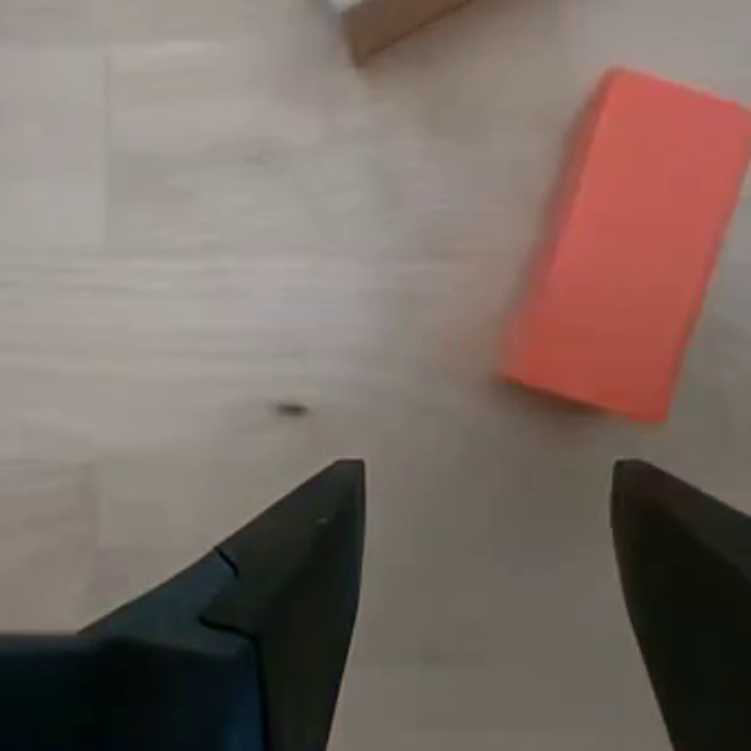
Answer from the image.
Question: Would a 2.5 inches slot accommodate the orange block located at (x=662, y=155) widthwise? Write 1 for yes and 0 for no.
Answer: 1

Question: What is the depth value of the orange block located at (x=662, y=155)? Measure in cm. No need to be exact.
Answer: 13 centimetres.

